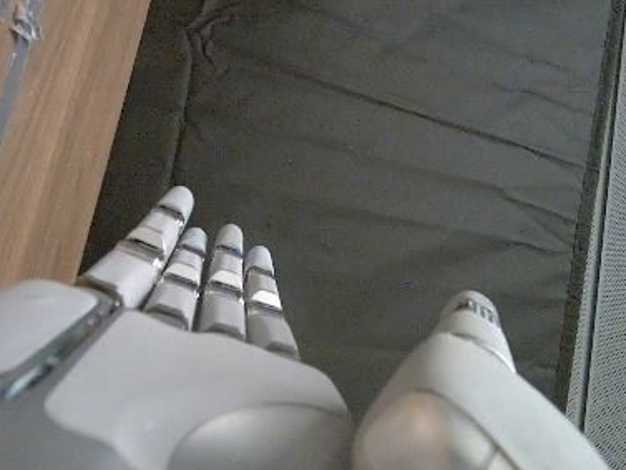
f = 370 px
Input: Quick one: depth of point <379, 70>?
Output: roughly 25.1 inches
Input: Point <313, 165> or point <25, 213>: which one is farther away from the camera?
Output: point <313, 165>
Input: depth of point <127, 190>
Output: roughly 19.4 inches
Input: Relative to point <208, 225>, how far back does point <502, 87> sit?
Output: roughly 7.5 inches
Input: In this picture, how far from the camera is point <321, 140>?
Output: roughly 23.5 inches
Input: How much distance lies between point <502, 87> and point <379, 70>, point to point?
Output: roughly 9.7 inches
